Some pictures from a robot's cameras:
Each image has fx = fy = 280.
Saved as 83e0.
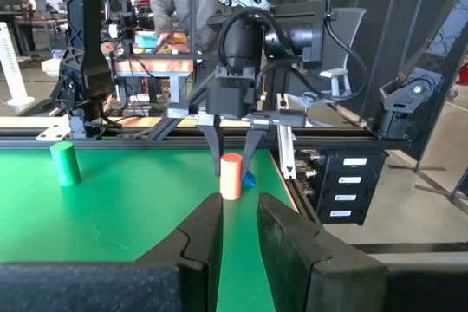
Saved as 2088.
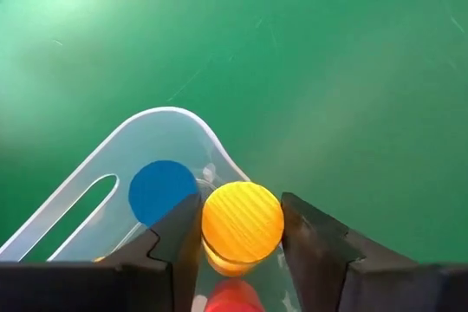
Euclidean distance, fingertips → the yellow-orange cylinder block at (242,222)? Roughly 1.8 cm
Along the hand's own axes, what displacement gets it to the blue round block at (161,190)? 3.2 cm left, 0.5 cm up, 0.5 cm forward
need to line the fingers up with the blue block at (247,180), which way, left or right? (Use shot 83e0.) Right
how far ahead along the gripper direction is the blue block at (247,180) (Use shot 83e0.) Roughly 29.4 cm
